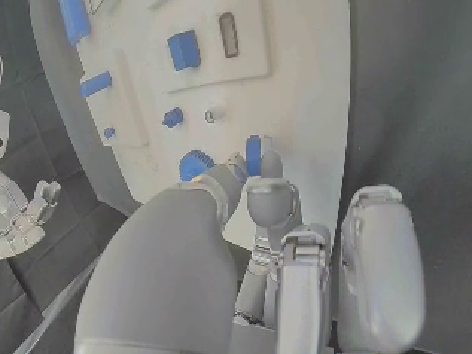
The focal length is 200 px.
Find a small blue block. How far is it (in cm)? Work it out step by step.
Position in the image: (185, 48)
Opposite edges: (180, 32), (188, 67)
Size in the image = √((188 − 180)² + (67 − 32)²) = 36 px
True size ≈ 2.2 cm
Depth = focal length × true size / size in the image = 200 × 2.2 / 36 = 12.2 cm
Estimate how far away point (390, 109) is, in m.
0.095
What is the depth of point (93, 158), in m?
0.468
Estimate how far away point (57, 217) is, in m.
0.919
